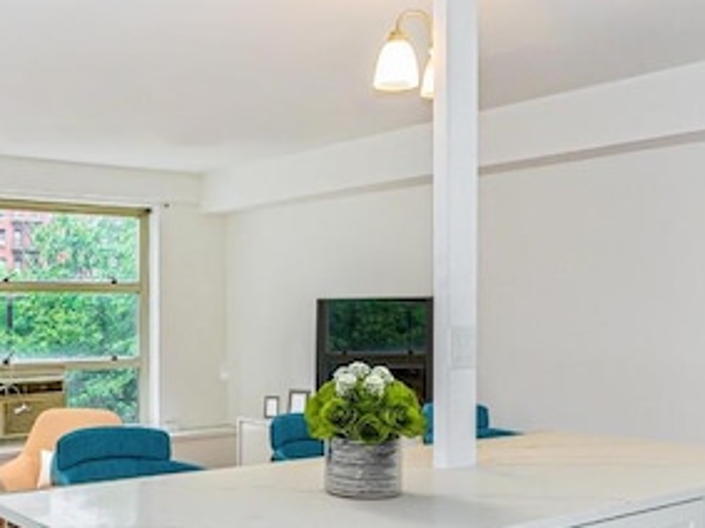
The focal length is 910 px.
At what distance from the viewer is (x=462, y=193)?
3.05m

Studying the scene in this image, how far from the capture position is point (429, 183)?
6087 millimetres

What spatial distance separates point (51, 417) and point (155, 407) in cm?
145

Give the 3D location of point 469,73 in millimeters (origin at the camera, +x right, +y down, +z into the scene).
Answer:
(351, -596, 3085)

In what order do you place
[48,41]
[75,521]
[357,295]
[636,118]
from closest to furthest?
[75,521] < [48,41] < [636,118] < [357,295]

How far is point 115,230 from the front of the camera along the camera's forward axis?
7.22 meters

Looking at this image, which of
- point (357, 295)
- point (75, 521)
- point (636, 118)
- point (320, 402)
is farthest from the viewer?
point (357, 295)

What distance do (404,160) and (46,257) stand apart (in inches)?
111

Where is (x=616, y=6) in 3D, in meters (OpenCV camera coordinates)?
(0.96, -0.96, 3.81)

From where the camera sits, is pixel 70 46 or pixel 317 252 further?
pixel 317 252

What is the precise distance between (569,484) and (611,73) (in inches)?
105

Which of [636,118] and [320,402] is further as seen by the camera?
[636,118]

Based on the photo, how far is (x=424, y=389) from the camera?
594 cm

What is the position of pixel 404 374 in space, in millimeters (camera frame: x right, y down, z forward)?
(319, 718, 5999)

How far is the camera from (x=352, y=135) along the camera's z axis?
6100 mm

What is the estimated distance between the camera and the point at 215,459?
24.4 ft

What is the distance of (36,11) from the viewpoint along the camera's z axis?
11.2 feet

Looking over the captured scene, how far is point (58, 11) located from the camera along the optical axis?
11.2 feet

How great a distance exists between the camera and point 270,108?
207 inches

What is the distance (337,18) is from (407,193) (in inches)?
109

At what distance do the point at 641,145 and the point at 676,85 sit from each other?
35 cm

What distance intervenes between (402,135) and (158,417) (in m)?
3.06

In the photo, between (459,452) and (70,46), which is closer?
(459,452)
